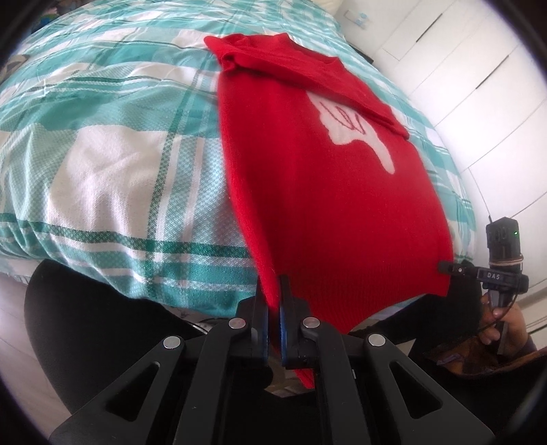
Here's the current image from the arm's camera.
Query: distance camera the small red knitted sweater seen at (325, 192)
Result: Roughly 15.6 cm from the viewpoint.
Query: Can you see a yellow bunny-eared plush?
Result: nope
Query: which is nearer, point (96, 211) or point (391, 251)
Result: Looks like point (96, 211).
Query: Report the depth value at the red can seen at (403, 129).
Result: There isn't a red can in this view.
